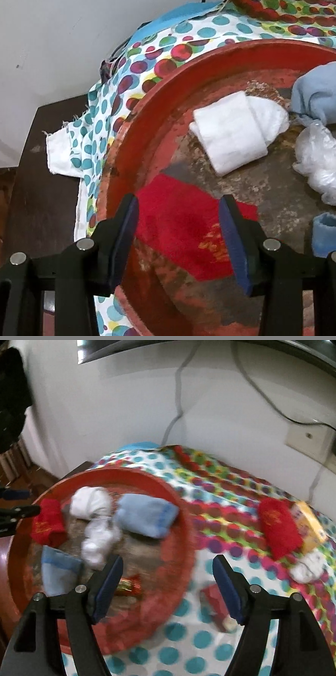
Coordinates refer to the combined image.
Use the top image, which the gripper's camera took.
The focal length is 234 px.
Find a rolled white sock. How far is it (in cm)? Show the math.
Pixel: (235, 133)
Edge pixels: (226, 96), (256, 159)
Apparent size = √((256 - 226)² + (159 - 96)²) = 70 px
Physical size ≈ 6.0 cm
Distance from the camera = focal length · physical size / apparent size = 234 · 6.0 / 70 = 20.1 cm
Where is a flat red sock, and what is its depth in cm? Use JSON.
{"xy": [182, 224], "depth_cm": 14.8}
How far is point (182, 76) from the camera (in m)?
0.236
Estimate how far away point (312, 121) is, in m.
0.196
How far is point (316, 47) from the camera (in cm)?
21.4
